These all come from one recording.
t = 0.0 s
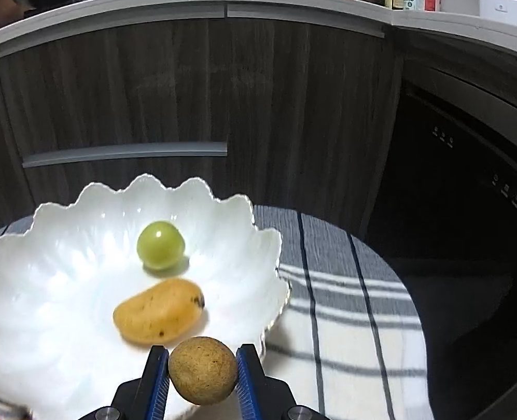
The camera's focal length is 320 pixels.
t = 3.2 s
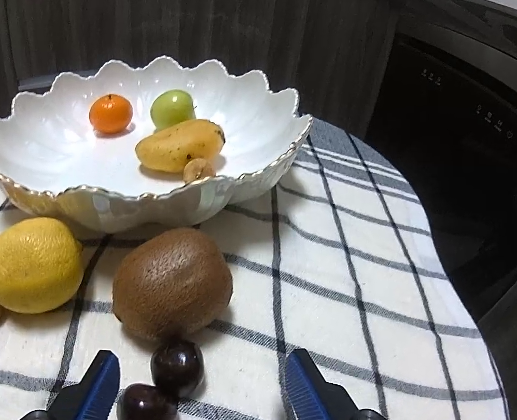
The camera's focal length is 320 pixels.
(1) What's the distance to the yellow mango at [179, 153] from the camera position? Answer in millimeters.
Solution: 248 millimetres
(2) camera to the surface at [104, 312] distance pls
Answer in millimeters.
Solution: 163 millimetres
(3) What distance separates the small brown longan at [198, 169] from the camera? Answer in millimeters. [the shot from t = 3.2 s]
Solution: 240 millimetres
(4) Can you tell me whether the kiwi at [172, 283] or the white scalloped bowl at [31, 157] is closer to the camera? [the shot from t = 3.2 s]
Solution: the kiwi
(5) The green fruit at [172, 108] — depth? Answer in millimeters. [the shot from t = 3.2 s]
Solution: 294 millimetres
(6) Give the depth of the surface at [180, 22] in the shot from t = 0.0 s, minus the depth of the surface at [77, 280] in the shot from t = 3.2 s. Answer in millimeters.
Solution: 456 millimetres
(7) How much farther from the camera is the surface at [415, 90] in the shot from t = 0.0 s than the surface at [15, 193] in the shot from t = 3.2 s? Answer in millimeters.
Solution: 455 millimetres
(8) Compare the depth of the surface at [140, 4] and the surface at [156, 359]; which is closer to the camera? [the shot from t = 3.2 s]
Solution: the surface at [156, 359]
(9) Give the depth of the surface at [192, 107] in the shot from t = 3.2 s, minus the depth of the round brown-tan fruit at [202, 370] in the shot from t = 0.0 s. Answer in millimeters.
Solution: 210 millimetres
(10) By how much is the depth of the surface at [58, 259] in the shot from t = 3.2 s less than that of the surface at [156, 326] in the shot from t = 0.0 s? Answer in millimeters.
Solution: 85 millimetres
